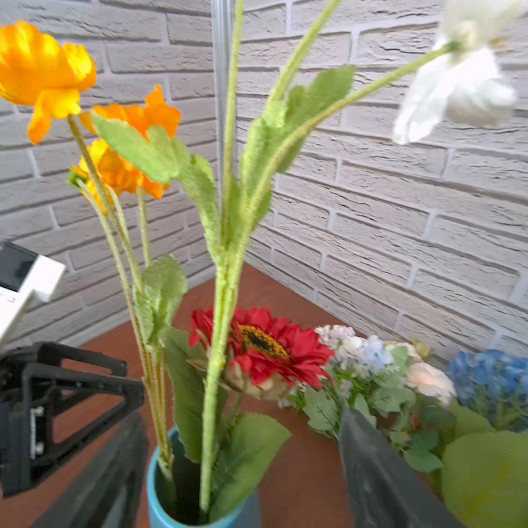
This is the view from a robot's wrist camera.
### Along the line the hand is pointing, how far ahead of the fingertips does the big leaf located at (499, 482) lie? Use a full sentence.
Projected onto the approach axis, the distance from the fingertips to the big leaf located at (499, 482) comes to 12.3 cm.

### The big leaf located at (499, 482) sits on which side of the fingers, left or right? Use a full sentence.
The big leaf located at (499, 482) is positioned to the gripper's right.

